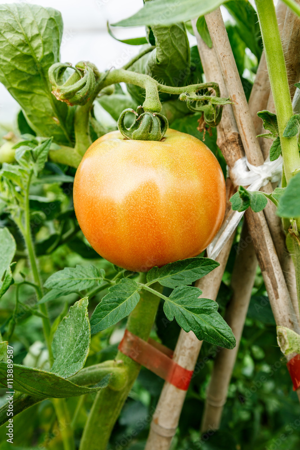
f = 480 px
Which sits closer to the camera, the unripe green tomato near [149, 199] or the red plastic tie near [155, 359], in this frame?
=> The unripe green tomato is the nearer one.
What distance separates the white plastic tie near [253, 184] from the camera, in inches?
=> Somewhere near 9.8 inches.
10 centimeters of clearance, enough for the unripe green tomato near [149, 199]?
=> yes
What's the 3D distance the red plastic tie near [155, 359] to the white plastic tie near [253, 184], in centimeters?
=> roughly 11.8 centimeters
